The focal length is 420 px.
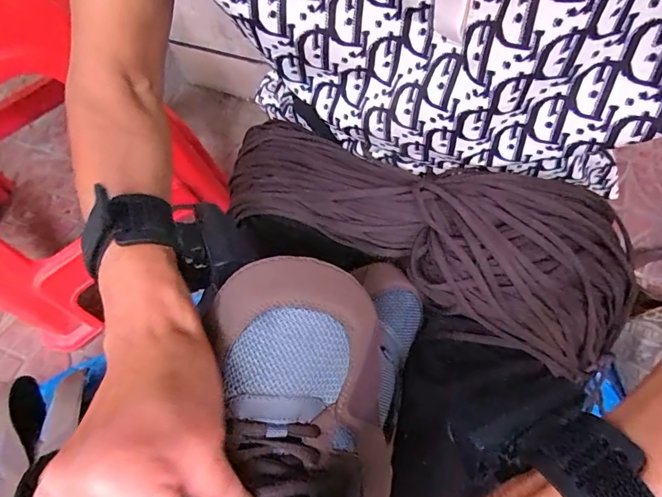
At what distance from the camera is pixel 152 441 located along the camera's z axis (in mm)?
158

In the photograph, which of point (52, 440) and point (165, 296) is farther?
point (52, 440)

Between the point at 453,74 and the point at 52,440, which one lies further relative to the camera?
the point at 52,440

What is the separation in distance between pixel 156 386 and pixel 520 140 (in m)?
0.23

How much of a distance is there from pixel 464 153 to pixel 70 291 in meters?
0.61

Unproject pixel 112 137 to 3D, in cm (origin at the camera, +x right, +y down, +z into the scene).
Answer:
(-13.2, -6.8, 25.8)

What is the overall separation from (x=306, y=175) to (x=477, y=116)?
0.547 ft

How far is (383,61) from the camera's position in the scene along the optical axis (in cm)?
24.6

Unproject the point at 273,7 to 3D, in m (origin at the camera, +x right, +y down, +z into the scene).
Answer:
(-0.031, -0.133, 0.226)

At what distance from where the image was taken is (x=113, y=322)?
0.22m

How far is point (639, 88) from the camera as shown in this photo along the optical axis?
191 mm

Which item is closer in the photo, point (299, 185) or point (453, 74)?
point (453, 74)

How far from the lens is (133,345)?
196 millimetres

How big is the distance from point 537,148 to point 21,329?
0.86 metres

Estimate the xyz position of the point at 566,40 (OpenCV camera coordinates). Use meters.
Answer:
(0.108, -0.095, 0.179)

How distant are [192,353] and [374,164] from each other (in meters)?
0.21

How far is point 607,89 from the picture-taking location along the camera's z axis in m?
0.20

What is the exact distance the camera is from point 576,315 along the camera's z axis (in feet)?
1.01

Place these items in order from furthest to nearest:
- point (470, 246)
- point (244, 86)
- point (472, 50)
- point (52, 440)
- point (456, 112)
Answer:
point (244, 86) > point (52, 440) > point (470, 246) > point (456, 112) > point (472, 50)

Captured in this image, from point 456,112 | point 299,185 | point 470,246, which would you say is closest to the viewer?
point 456,112

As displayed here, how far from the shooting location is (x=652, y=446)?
0.15 meters

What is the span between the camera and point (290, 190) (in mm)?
361

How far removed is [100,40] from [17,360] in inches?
26.58
